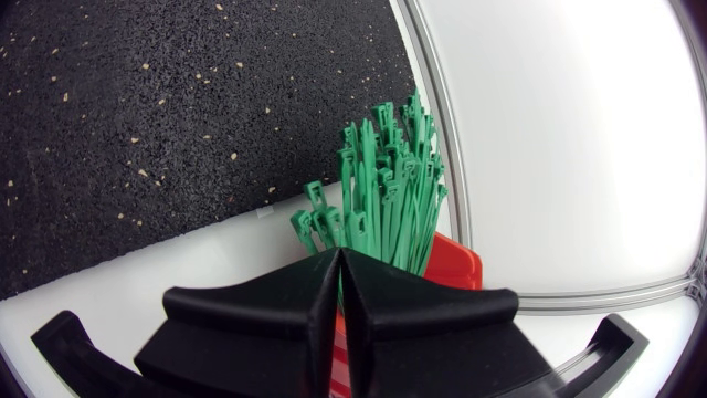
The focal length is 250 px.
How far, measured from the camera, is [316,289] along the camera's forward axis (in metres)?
0.06

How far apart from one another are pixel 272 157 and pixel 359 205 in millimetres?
90

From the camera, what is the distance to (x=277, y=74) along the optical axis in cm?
18.9

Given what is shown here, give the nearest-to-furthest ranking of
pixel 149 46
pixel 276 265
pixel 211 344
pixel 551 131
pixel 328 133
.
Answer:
pixel 211 344 < pixel 149 46 < pixel 276 265 < pixel 328 133 < pixel 551 131

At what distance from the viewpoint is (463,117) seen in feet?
1.53

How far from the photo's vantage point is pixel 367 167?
12.5 centimetres

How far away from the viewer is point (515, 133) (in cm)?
40.1

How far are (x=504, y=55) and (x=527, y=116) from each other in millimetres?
129

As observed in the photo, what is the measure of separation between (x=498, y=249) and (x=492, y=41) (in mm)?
442

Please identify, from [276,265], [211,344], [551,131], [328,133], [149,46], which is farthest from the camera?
[551,131]

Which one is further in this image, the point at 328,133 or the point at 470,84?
the point at 470,84

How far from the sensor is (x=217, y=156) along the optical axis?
0.15 metres

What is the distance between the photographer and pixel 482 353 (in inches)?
1.24

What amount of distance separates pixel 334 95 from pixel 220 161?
13.5 cm

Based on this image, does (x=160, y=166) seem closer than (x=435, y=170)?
Yes

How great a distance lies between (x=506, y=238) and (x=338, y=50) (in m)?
0.49

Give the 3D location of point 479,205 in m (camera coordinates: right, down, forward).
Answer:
(0.294, 0.040, 0.483)

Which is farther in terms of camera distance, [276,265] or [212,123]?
[276,265]

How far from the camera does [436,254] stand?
225 millimetres

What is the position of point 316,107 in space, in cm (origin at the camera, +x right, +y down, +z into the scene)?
(-2.4, -7.1, 22.0)

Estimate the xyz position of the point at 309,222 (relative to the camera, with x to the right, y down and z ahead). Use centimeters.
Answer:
(-1.6, 1.7, 11.8)

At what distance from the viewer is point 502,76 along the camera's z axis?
0.39 metres

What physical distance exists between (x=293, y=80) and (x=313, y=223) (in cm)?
14.0
